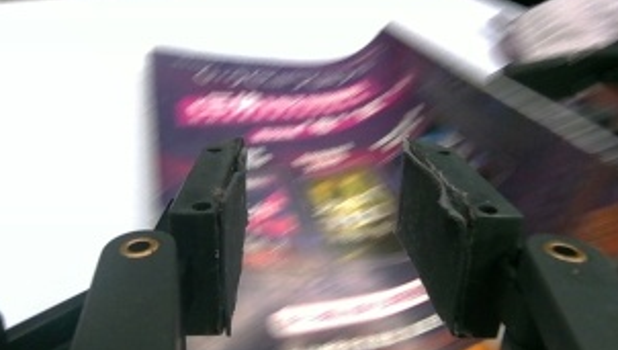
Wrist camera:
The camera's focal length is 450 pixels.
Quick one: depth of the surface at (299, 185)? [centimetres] The camera is 22.5 centimetres from the surface at (299, 185).
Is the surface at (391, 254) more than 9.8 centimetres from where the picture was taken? yes
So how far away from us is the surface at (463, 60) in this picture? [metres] The camera is 0.394 metres from the surface at (463, 60).
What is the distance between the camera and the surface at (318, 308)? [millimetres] It's roughly 175 millimetres from the lens.
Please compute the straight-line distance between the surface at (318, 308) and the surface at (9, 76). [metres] roughly 0.241 metres
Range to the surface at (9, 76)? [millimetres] Somewhere near 265 millimetres.
